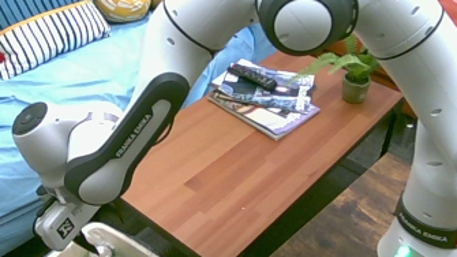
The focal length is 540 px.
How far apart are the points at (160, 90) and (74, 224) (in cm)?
36.5
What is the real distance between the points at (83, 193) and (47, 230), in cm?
16.9
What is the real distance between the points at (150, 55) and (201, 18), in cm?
9.2
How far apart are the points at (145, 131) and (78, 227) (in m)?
0.31
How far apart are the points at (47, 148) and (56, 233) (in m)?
0.18
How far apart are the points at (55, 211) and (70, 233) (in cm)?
5.9
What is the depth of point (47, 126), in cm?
84.4
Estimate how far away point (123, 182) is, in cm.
81.5
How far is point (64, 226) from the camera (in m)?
0.96
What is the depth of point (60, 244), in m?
0.96
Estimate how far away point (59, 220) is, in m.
0.94
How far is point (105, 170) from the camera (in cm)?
79.3
